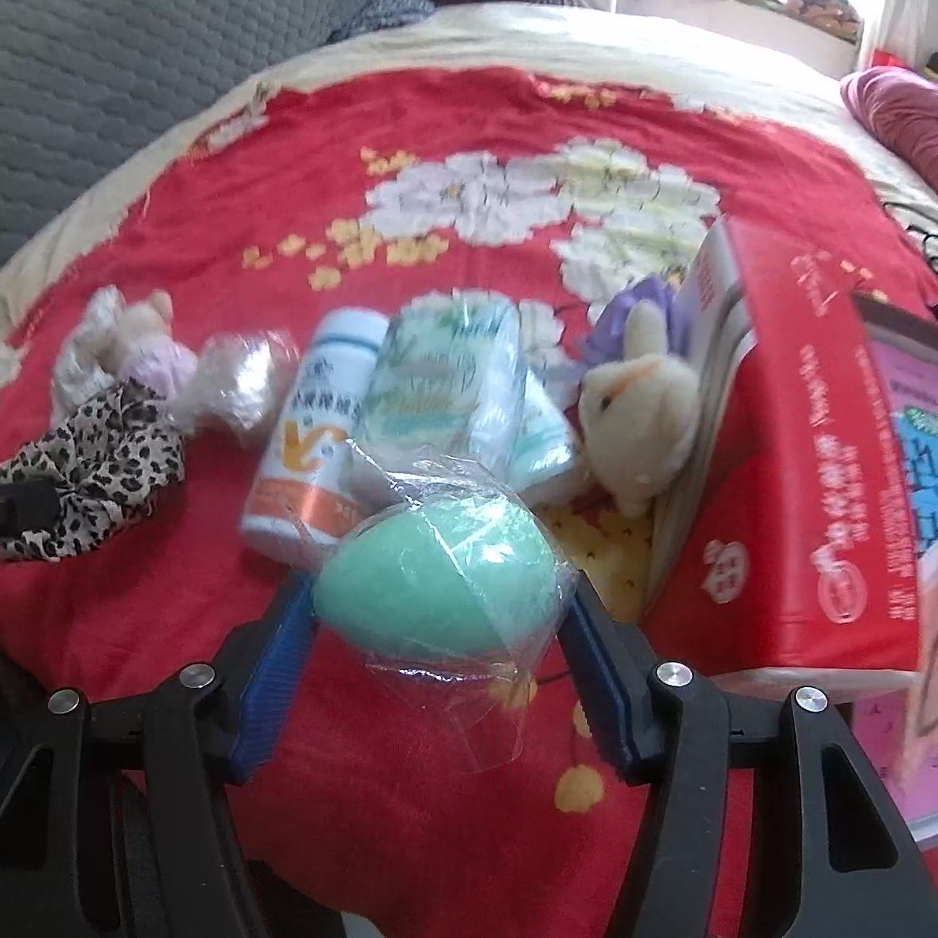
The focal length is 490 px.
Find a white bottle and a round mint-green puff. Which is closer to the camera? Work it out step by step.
White bottle: pixel (299, 512), depth: about 16.7 cm
Round mint-green puff: pixel (448, 580), depth: about 9.9 cm
Comparison: 9.9 < 16.7
Closer to the camera: round mint-green puff
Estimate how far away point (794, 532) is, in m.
0.097
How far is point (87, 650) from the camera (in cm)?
17.2
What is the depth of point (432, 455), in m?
0.143
